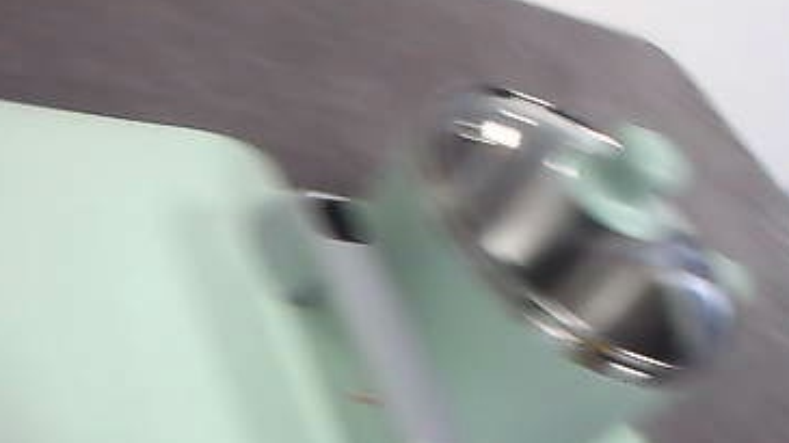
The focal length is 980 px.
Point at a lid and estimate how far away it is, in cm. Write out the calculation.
Position in the image: (558, 210)
Endpoints: (463, 95), (717, 349)
Size in the image = √((717 − 463)² + (349 − 95)²) = 359 px
Actual size ≈ 14.8 cm
Distance from the camera = focal length × actual size ÷ size in the image = 980 × 14.8 ÷ 359 = 40.4 cm
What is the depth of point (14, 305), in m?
0.29
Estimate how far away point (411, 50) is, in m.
0.77
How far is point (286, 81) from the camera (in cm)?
63.5
